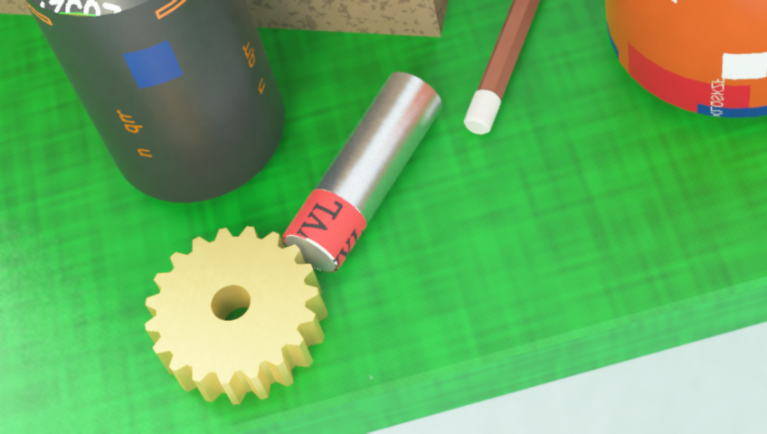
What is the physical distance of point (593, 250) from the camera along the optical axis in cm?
49.4

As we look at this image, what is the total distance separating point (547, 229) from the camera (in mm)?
501

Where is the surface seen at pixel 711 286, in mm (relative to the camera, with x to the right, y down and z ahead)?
(102, 22, 481)

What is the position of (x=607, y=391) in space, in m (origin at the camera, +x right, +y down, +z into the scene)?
(0.166, 0.129, 1.140)

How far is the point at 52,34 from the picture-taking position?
454 millimetres

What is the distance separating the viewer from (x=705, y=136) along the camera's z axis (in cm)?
51.0

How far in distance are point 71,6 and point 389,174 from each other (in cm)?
12.2

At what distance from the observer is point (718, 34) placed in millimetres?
469

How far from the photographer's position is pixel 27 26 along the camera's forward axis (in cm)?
58.2

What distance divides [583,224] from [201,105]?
0.129 meters

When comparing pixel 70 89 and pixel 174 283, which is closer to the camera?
pixel 174 283

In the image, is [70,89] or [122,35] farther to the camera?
[70,89]

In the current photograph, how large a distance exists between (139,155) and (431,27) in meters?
0.116

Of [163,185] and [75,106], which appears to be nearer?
[163,185]

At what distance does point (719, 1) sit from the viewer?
456 millimetres

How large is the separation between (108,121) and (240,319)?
7.5 centimetres

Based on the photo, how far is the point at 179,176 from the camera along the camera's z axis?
507mm

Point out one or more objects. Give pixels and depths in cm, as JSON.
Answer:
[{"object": "gear", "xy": [248, 338], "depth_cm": 47.9}]
